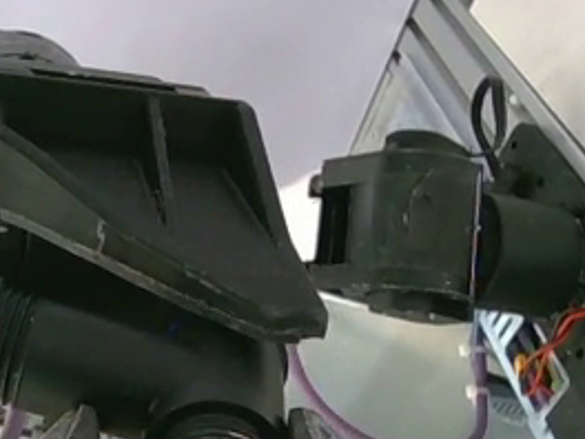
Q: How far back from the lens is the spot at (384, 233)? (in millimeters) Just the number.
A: 411
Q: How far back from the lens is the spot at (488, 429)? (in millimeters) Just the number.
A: 536
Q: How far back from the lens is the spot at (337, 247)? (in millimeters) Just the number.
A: 434
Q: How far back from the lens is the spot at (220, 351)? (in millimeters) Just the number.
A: 149
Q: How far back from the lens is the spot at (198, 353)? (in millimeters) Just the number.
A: 146
